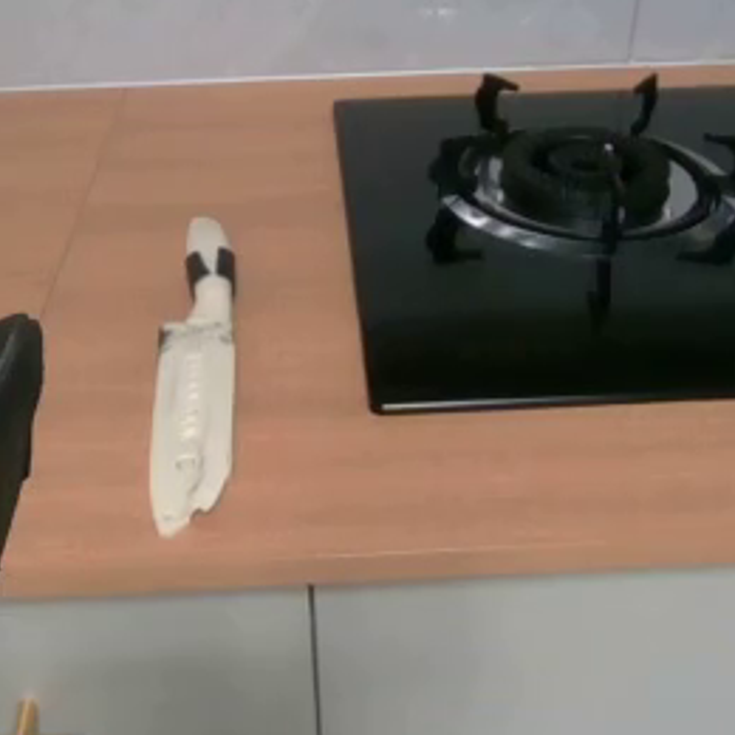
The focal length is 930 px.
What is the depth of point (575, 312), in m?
0.549
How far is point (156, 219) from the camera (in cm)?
64.9
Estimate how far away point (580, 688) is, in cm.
52.9
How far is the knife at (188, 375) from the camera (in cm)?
51.4
